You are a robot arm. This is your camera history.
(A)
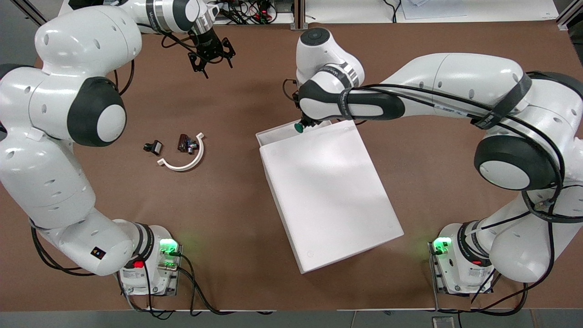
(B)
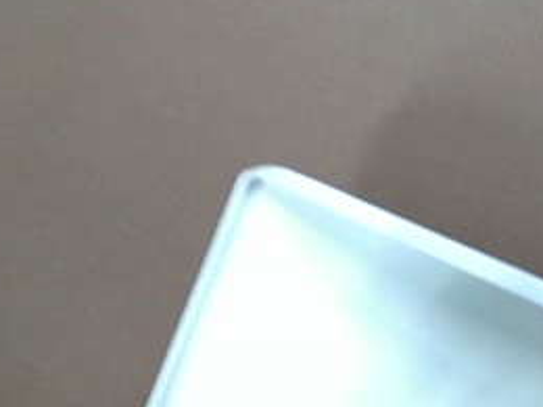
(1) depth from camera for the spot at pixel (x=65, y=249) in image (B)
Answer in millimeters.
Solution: 305 mm
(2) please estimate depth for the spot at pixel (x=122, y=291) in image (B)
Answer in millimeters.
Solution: 303 mm
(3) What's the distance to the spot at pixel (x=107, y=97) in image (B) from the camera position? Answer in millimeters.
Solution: 302 mm
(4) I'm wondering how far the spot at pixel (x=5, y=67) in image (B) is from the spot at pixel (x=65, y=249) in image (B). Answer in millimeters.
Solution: 67 mm
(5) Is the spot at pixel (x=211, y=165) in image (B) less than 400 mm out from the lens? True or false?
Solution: true
